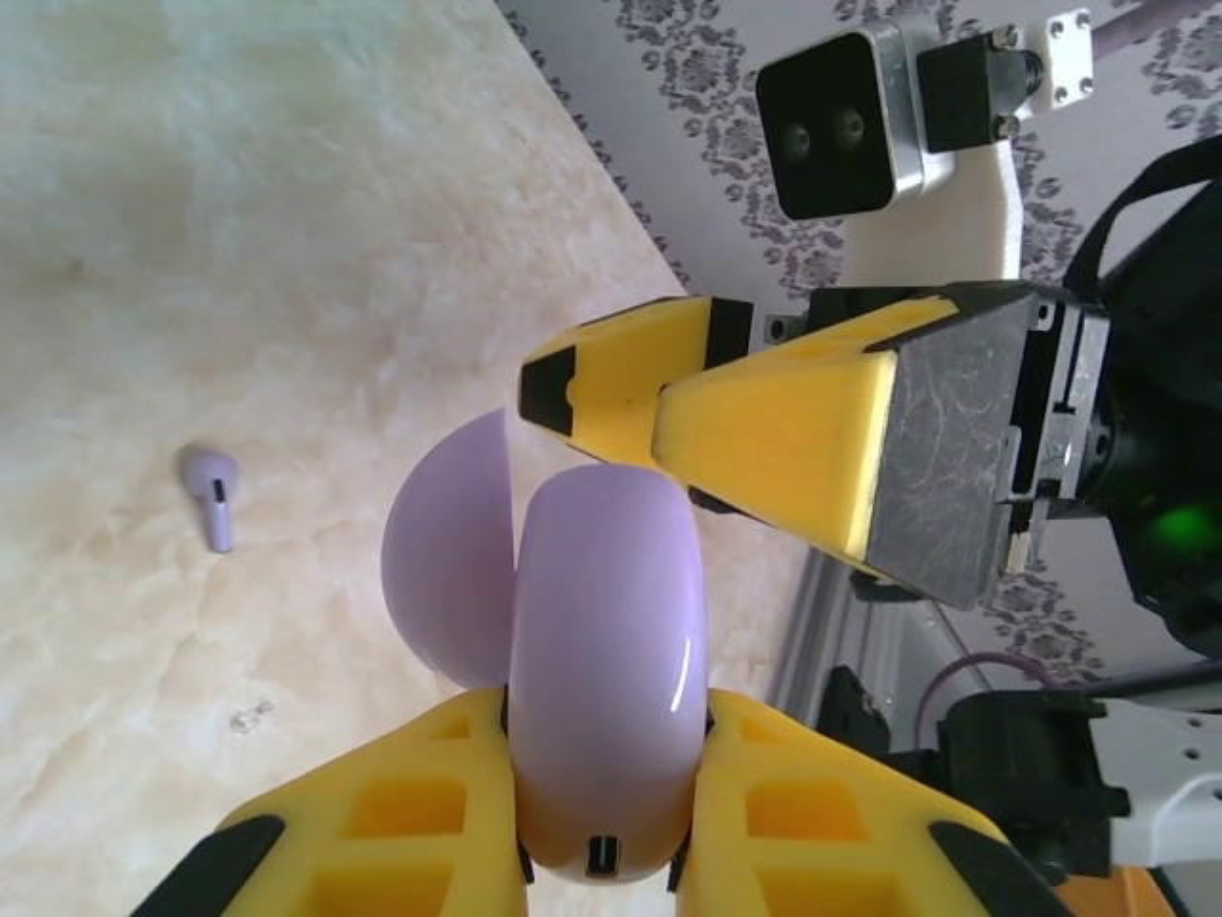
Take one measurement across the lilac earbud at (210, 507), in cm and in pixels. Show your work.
Physical size ~ 3.1 cm
Edges: (210, 451), (210, 547)
Apparent size = 547 - 451 = 96 px
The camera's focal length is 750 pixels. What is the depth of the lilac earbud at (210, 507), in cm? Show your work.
Depth = focal length * physical size / apparent size = 750 * 3.1 / 96 = 24.2 cm
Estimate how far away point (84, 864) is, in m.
0.19
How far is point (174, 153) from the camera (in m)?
0.28
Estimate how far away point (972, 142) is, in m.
0.17
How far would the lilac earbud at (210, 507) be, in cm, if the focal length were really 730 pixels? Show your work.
Depth = focal length * physical size / apparent size = 730 * 3.1 / 96 = 23.6 cm
